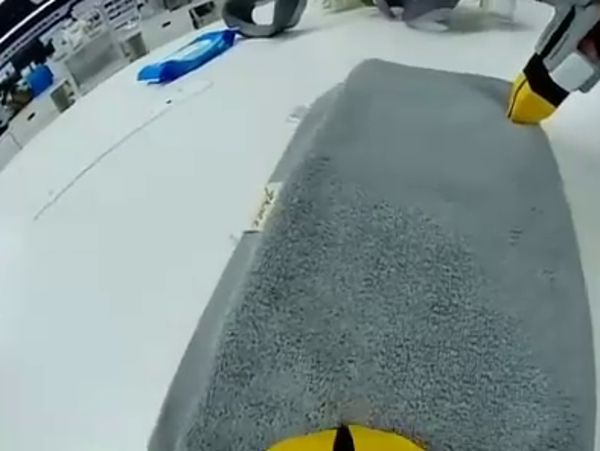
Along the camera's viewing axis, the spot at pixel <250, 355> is 11.9 cm out.
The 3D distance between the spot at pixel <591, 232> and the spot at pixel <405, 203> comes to 12.9 cm.
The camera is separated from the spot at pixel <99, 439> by 12.6 cm.
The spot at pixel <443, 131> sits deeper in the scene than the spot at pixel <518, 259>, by 6.8 cm.
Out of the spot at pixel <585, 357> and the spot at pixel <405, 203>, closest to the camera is the spot at pixel <585, 357>.
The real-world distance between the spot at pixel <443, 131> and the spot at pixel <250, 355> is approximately 17.7 cm.
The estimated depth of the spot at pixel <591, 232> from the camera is 14.2 cm.
